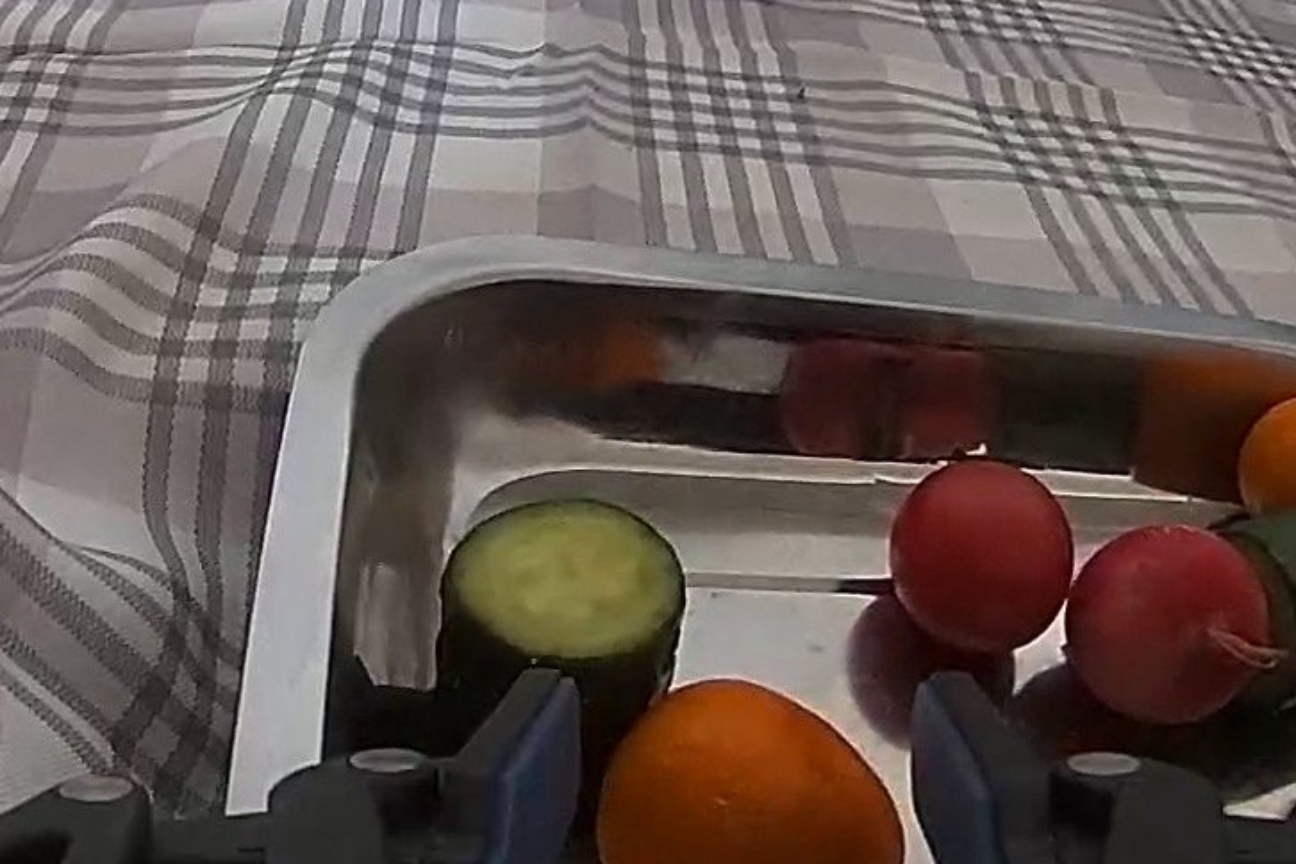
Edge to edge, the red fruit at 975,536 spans 1.3 in.
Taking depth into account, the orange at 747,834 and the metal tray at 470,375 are 4.6 in apart.
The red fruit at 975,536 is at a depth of 9.1 in.
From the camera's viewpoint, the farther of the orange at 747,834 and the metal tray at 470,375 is the metal tray.
